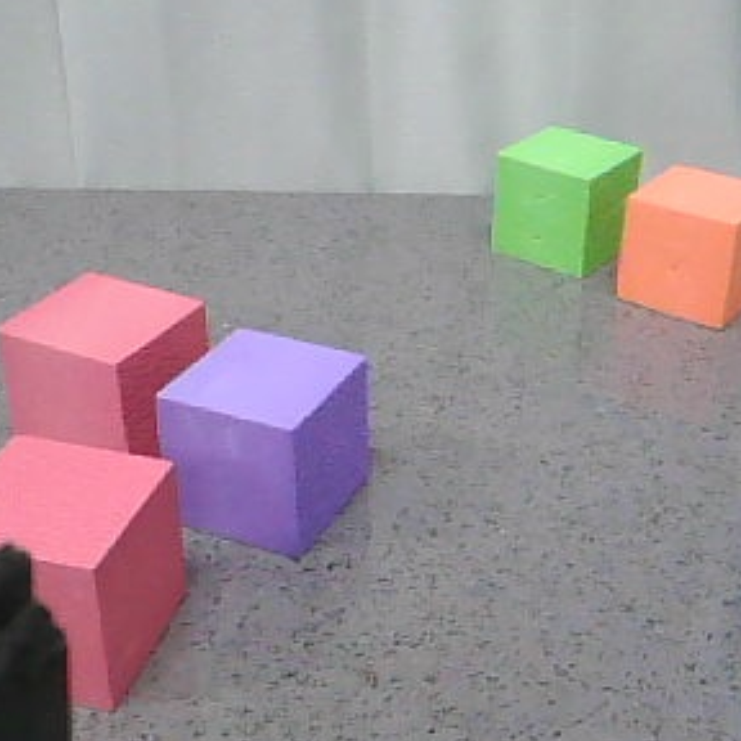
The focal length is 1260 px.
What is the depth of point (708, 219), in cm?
62.7
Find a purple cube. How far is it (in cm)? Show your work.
Pixel: (263, 425)
Edge pixels: (239, 538), (286, 337)
Apparent size = √((286 − 239)² + (538 − 337)²) = 206 px
Real size ≈ 8.1 cm
Depth = focal length × real size / apparent size = 1260 × 8.1 / 206 = 49.5 cm
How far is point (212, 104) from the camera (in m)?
0.77
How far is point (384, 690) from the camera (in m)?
0.43
